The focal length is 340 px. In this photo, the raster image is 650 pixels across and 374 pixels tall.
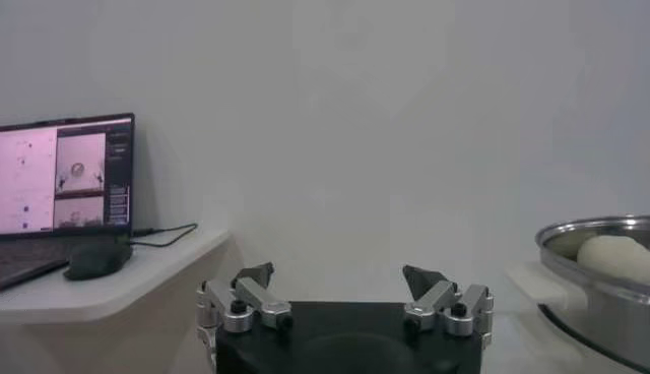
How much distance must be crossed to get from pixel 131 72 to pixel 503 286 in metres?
0.862

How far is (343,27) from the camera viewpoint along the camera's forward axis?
0.630 m

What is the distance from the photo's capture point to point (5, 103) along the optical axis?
2.411 ft

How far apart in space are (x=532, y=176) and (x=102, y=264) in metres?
0.708

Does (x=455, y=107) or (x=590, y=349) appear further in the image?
(x=455, y=107)

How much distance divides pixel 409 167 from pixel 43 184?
745 millimetres

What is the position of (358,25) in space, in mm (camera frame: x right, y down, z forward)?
(59, -306, 627)

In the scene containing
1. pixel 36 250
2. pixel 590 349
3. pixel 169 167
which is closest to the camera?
pixel 590 349

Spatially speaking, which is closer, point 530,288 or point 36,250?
point 530,288

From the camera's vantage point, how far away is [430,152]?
62.8 cm

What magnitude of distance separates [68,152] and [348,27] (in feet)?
2.032

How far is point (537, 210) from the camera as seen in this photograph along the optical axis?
24.08 inches

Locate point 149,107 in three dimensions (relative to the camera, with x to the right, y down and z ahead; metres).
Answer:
(-0.370, -0.170, 0.695)

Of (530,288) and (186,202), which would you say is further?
(186,202)

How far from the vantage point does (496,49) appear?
0.597 meters

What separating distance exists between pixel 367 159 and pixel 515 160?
271 millimetres

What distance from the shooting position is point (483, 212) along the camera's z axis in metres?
0.625

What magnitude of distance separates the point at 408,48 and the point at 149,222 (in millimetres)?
635

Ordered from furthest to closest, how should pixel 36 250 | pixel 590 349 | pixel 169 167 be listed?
pixel 169 167, pixel 36 250, pixel 590 349

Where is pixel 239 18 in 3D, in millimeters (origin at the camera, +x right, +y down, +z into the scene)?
(-172, -334, 655)

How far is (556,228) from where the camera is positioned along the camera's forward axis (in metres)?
0.442

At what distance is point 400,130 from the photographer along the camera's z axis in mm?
632

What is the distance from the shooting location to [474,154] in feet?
2.027
